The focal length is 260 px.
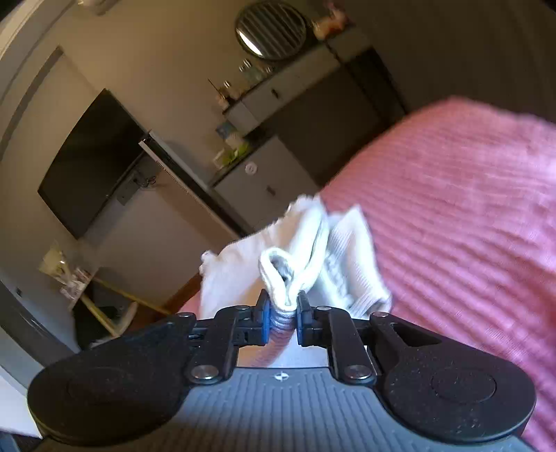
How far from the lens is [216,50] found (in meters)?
1.229

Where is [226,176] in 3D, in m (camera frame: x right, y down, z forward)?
(-0.278, -0.287, 1.208)

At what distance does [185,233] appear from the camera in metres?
1.759

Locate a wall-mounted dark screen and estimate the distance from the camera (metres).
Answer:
[90, 160], 1.334 metres

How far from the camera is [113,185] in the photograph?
1.448 meters

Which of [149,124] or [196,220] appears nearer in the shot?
[149,124]

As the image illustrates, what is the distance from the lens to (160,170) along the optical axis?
1.550 meters

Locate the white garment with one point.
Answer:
(309, 241)

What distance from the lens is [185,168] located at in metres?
1.323

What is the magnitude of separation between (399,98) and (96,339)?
274.0cm

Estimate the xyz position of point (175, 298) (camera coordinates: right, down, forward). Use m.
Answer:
(-0.882, 0.505, 1.946)

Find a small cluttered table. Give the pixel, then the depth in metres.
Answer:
(76, 282), 1.395 metres

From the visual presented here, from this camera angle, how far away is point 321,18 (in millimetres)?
1196

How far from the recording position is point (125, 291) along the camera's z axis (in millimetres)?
1830

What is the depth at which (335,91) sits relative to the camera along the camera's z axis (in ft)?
4.803

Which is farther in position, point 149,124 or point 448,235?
point 149,124

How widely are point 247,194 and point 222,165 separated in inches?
12.95

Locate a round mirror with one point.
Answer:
(271, 29)

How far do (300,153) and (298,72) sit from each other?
609 mm

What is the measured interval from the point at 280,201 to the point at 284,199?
0.067ft

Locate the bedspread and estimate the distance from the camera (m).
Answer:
[468, 208], 0.168 m
